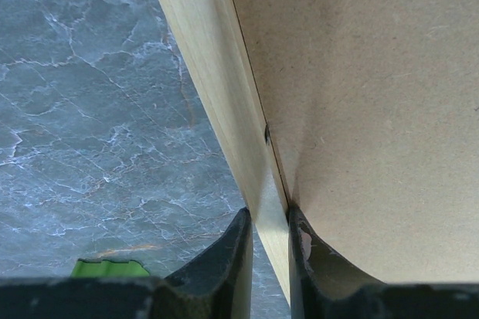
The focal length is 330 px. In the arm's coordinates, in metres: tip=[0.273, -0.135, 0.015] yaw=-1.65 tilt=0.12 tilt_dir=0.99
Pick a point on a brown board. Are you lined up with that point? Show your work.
Brown board: at (427, 84)
Where the gripper would land: (270, 215)
Offset right in the image ≈ 0.049 m
Offset up in the image ≈ 0.065 m
Image right, in the arm's axes = (cos(yaw), sin(yaw)) = (cos(-1.65), sin(-1.65)) = (-0.079, -0.997)
Image up, in the arm's axes = (-sin(yaw), cos(yaw)) = (0.997, -0.079)
Move = offset right × image right + offset up × image up = 0.049 × (-0.079, -0.997) + 0.065 × (0.997, -0.079) = (0.061, -0.054) m
Target = tip + move = (0.273, -0.135) + (0.061, -0.054) = (0.334, -0.189) m
Length of the move = √(0.061² + (-0.054)²) = 0.081 m
Lined up (within 0.02 m)? 0.081 ≥ 0.02, so no
